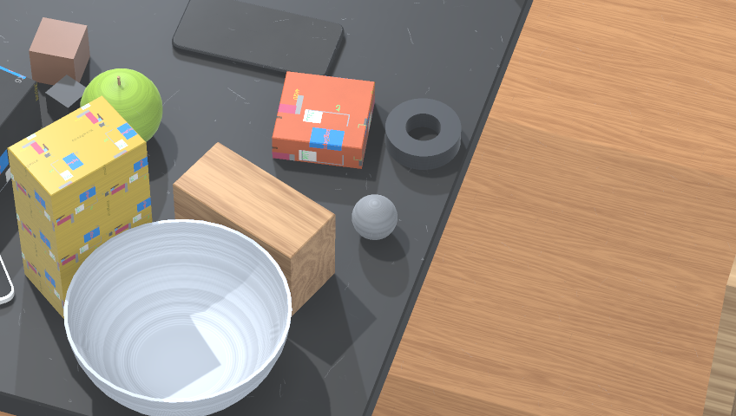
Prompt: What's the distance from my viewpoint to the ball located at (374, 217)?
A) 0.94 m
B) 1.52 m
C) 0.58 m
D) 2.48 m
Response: D) 2.48 m

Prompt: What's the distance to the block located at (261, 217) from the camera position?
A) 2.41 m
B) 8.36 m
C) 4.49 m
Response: A) 2.41 m

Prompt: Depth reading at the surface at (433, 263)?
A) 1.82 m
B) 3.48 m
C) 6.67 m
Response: B) 3.48 m

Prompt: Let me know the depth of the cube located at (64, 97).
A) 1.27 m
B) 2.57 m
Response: B) 2.57 m

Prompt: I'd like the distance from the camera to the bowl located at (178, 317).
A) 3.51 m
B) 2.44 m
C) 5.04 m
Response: B) 2.44 m

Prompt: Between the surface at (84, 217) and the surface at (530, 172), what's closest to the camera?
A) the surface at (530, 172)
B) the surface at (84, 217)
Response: B) the surface at (84, 217)

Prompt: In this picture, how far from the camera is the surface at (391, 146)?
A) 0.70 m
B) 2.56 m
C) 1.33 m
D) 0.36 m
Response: B) 2.56 m

